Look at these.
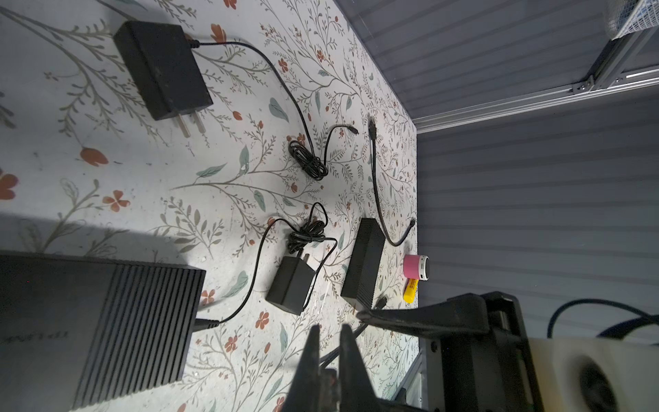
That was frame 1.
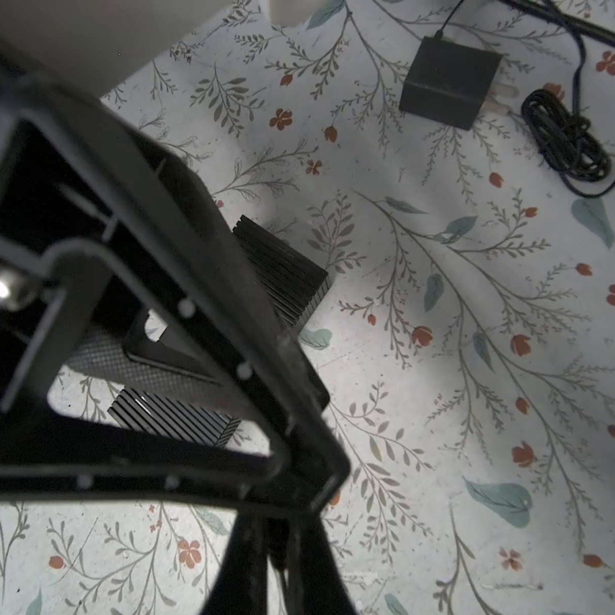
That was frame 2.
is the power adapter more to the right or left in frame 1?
Left.

